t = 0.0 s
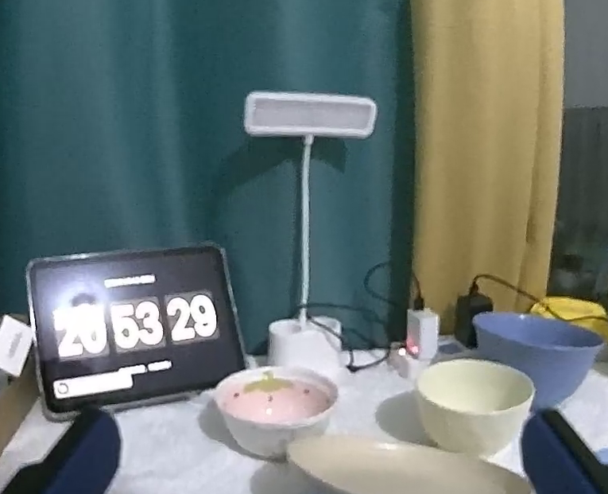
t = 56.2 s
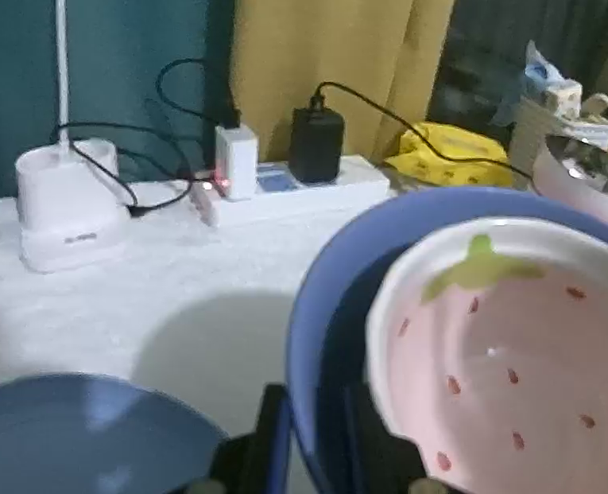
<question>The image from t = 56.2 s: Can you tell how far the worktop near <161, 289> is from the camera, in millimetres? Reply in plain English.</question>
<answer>The depth of the worktop near <161, 289> is 359 millimeters.</answer>
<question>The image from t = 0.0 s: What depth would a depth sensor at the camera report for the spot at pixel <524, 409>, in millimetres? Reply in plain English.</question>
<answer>Judging by eye, the spot at pixel <524, 409> is 392 millimeters from the camera.</answer>
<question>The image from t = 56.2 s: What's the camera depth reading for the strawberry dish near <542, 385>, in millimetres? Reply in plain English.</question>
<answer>The camera depth at the strawberry dish near <542, 385> is 168 millimeters.</answer>
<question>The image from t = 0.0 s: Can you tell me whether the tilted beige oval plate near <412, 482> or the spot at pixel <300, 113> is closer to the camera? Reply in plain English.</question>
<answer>Comparing how far the tilted beige oval plate near <412, 482> and the spot at pixel <300, 113> are from the camera, the nearer is the tilted beige oval plate near <412, 482>.</answer>
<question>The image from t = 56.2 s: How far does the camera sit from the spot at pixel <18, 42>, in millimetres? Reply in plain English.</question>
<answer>The z-distance from the camera to the spot at pixel <18, 42> is 342 millimeters.</answer>
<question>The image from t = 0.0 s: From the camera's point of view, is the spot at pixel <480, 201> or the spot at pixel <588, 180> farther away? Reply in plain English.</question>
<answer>Depth comparison of the spot at pixel <588, 180> and the spot at pixel <480, 201>: the farther is the spot at pixel <588, 180>.</answer>
